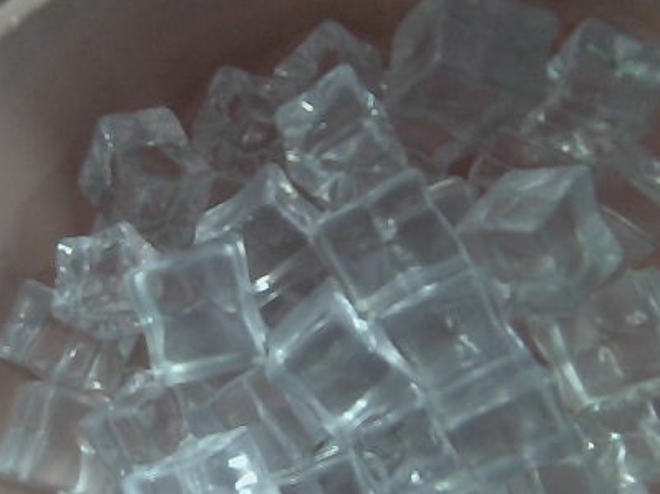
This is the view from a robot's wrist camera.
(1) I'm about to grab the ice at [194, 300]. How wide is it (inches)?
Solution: about 0.9 in
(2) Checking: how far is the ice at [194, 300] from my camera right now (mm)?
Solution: about 154 mm
